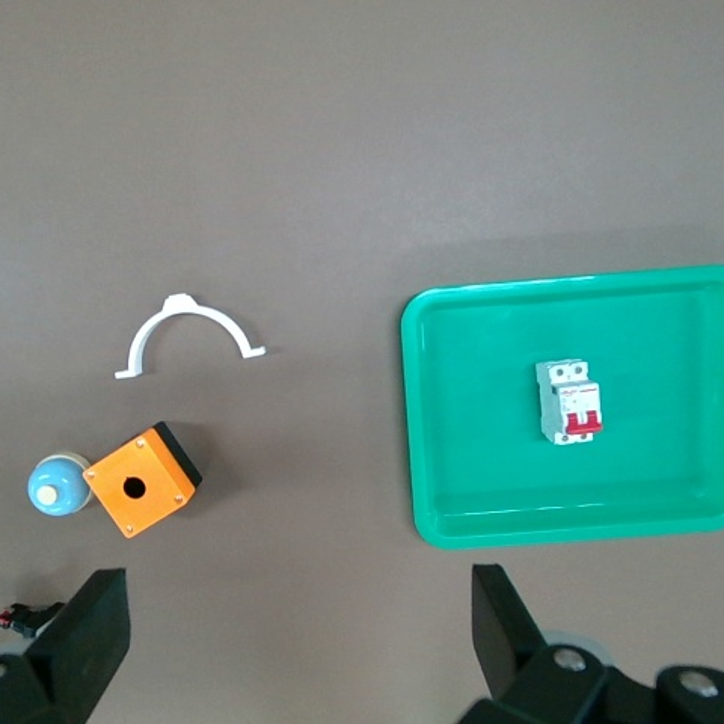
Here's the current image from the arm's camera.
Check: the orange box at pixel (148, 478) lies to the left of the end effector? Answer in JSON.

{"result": true}

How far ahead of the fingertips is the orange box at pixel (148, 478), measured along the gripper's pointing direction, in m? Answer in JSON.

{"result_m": 0.377}

